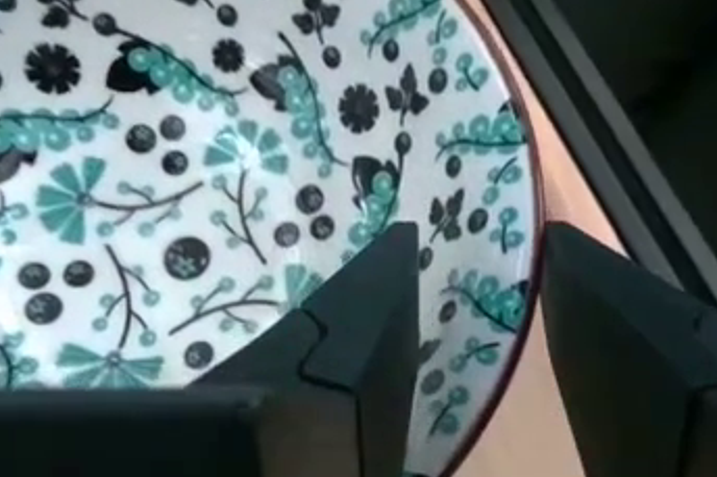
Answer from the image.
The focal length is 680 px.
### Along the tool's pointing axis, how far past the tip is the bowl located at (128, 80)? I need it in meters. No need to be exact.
0.03 m along the approach axis.

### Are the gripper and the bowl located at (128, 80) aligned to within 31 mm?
No.

